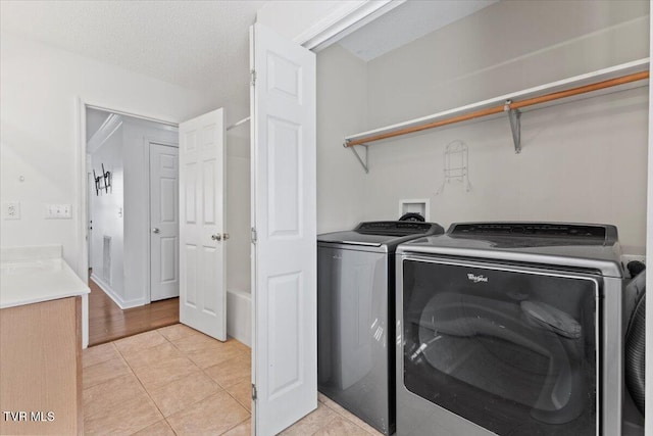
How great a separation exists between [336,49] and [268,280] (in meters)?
1.90

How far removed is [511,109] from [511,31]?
606 mm

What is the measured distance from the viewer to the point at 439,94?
2211 millimetres

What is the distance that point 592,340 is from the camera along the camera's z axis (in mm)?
953

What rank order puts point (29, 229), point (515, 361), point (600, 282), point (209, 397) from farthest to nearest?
point (29, 229), point (209, 397), point (515, 361), point (600, 282)

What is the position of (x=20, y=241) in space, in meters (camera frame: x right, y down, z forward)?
(-2.15, 0.17, 2.12)

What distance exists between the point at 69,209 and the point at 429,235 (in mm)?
2629

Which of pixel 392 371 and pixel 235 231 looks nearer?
pixel 392 371

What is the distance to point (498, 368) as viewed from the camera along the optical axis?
116 cm

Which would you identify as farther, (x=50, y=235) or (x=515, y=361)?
(x=50, y=235)

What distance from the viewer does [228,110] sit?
10.2 ft

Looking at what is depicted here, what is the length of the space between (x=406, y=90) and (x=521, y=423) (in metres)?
2.19

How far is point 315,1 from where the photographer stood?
5.15ft

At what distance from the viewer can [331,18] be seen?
59.5 inches

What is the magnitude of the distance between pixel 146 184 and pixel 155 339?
2038 millimetres

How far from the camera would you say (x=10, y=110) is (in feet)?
6.84

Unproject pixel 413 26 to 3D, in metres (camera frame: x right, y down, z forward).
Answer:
(0.63, -1.39, 2.19)

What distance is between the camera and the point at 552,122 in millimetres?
1713

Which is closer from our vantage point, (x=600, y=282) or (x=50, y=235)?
(x=600, y=282)

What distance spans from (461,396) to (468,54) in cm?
206

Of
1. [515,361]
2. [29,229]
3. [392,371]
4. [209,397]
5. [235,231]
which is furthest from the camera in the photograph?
[235,231]

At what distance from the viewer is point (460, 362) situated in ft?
4.13

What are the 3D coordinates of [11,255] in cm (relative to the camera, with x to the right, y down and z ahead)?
(-216, 26, 207)
